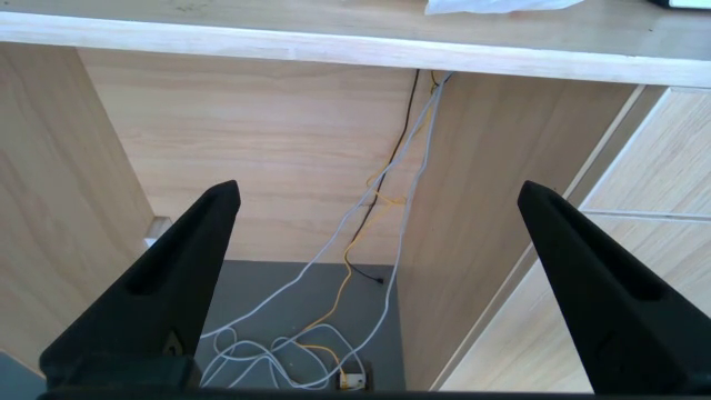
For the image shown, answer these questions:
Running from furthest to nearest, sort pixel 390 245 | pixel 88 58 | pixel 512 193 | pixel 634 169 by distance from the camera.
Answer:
pixel 390 245 > pixel 88 58 > pixel 512 193 > pixel 634 169

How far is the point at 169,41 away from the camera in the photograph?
0.246 m

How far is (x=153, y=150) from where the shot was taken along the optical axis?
90.0 centimetres

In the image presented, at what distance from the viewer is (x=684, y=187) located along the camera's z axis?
0.358 m

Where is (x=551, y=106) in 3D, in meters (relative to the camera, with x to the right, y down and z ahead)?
(0.214, -0.111, 0.387)

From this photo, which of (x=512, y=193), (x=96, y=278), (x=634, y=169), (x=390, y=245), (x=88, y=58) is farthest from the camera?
(x=390, y=245)

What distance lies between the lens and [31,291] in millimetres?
659

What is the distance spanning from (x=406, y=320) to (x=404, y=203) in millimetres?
332

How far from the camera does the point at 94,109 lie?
787mm

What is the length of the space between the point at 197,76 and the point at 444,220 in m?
0.588

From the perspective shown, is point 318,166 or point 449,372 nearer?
point 449,372

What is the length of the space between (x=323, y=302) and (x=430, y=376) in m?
0.439

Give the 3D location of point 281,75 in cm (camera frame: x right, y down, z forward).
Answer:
(-14.2, -27.7, 75.1)

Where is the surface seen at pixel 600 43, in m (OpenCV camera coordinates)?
(0.169, -0.113, 0.244)

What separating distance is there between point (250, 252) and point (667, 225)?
3.457 feet

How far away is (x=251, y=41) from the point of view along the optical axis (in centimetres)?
24.5

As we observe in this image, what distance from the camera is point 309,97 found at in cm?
78.4

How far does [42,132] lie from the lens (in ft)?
2.156

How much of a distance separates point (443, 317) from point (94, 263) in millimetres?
760

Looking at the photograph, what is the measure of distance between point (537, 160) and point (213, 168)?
77.0 centimetres

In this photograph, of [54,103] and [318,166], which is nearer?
[54,103]

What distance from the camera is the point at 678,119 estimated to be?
0.962ft

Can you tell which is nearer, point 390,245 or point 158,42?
point 158,42
